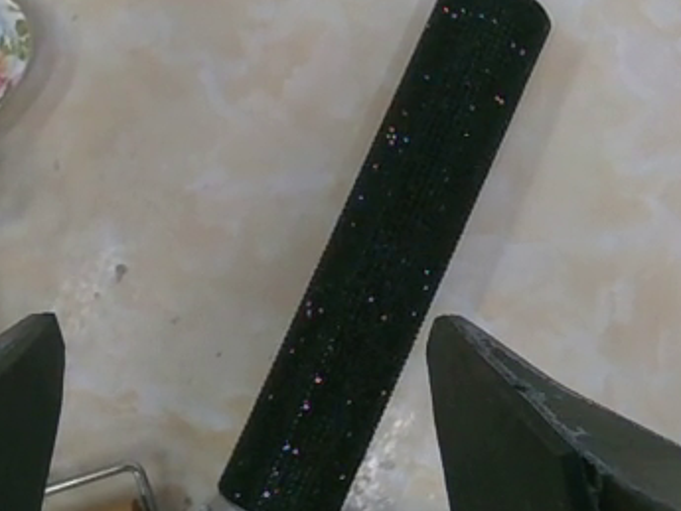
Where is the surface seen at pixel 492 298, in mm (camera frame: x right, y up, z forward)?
(53, -15, 310)

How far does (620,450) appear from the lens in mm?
92

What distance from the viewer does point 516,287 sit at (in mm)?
311

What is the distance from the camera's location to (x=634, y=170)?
1.036ft

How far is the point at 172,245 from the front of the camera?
30.0 centimetres

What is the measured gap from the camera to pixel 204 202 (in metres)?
0.302

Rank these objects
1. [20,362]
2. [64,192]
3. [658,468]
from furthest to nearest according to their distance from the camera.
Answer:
[64,192]
[20,362]
[658,468]

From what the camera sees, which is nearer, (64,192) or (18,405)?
(18,405)

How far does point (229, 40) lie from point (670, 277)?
0.179 metres

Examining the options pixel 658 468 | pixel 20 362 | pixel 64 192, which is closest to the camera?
pixel 658 468

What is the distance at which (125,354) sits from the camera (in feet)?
0.976

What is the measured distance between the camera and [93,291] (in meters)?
0.297

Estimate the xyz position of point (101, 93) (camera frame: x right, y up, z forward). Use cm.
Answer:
(-8.6, 5.8, 29.9)

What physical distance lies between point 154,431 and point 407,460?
89 mm

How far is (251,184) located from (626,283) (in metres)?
0.138

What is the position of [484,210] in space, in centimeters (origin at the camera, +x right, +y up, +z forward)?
(5.1, 1.7, 31.0)

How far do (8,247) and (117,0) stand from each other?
0.097m

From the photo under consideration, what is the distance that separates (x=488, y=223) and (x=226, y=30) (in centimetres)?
11.7

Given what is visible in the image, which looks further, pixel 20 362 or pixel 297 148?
pixel 297 148

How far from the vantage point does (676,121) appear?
1.042 ft

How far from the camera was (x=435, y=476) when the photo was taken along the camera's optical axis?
0.305 meters

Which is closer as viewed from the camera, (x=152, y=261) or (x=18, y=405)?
(x=18, y=405)

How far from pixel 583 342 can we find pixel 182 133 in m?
0.161
